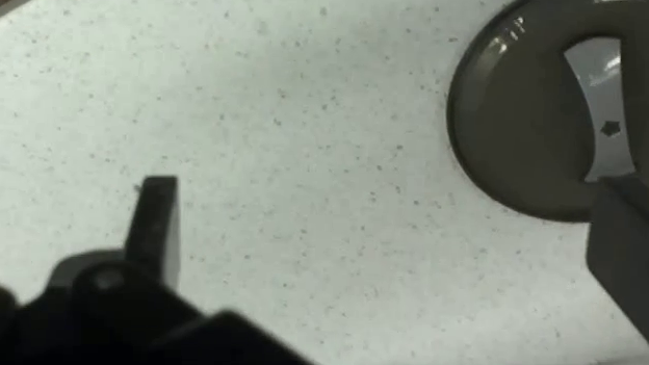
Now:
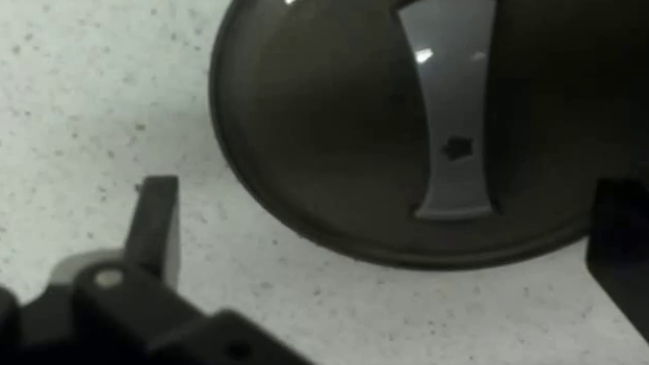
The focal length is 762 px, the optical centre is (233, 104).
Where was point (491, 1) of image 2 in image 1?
[617, 41]
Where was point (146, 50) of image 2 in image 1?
[403, 97]
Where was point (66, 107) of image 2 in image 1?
[350, 141]
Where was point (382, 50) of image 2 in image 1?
[553, 77]
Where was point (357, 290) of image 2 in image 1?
[544, 248]
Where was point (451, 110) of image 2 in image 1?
[603, 107]
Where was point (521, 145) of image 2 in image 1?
[647, 125]
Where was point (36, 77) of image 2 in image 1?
[333, 123]
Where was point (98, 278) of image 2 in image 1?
on the gripper
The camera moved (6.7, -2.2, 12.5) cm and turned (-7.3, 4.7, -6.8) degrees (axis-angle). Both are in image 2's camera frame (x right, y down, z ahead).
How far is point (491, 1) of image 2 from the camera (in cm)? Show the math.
In image 1: (617, 41)
Lens distortion: small
Corrected for the turn = (617, 41) rotated by (7.3, -4.7, 6.8) degrees = (557, -12)
Parallax in x = 557 - 491 = 66 px
Pixels from centre = 557 - 233 = 324 px
Depth = (focal length * move right - pixels from centre * move ahead) / parallax = (762 * 6.7 - 324 * 12.5) / 66 = (5105.4 - 4050) / 66 = 1055.4 / 66 = 16.0 cm
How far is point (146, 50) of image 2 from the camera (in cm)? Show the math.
In image 1: (403, 97)
Lens distortion: small
Corrected for the turn = (403, 97) rotated by (7.3, -4.7, 6.8) degrees = (345, 17)
Parallax in x = 345 - 146 = 199 px
Pixels from centre = 345 - 233 = 112 px
Depth = (focal length * move right - pixels from centre * move ahead) / parallax = (762 * 6.7 - 112 * 12.5) / 199 = (5105.4 - 1400) / 199 = 3705.4 / 199 = 18.6 cm
